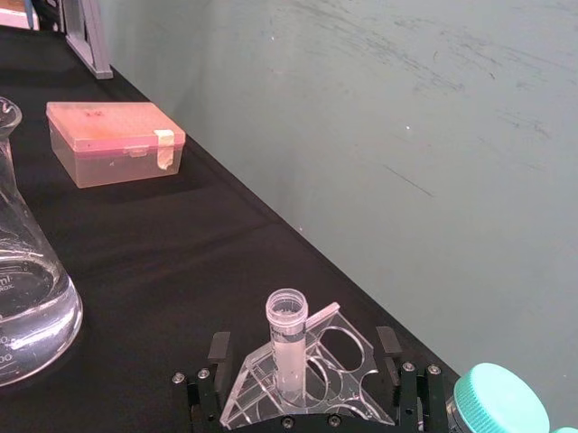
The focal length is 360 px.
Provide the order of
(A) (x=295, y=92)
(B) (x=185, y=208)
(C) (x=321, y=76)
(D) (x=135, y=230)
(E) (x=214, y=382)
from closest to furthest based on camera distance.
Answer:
(E) (x=214, y=382), (D) (x=135, y=230), (B) (x=185, y=208), (C) (x=321, y=76), (A) (x=295, y=92)

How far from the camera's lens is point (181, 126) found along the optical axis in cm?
117.6

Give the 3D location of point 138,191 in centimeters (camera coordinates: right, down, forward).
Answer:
(-16.0, -2.8, 38.2)

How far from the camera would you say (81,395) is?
0.692ft

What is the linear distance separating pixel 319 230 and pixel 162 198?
0.538m

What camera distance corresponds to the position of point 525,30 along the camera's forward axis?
502 millimetres

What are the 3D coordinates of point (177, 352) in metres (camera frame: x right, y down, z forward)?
(-0.078, 0.097, 0.253)

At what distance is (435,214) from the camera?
26.04 inches

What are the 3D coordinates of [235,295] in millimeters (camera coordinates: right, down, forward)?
(-46, 69, 312)

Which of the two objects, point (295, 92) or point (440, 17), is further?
point (295, 92)

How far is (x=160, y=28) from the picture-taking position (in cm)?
111.8

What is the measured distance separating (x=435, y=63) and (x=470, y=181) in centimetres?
20.9

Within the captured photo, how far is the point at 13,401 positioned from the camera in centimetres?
19.8

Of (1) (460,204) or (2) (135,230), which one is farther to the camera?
(1) (460,204)

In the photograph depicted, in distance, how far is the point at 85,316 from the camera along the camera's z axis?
253mm

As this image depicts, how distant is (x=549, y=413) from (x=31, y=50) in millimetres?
1073

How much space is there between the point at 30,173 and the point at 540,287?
72.0cm

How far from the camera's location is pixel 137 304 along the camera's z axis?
27.4 cm

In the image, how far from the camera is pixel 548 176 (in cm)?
52.5

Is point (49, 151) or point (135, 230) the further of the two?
point (49, 151)

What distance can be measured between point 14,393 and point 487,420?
24.3 centimetres

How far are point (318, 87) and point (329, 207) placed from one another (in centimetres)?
27.1

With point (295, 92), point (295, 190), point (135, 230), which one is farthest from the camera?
point (295, 190)
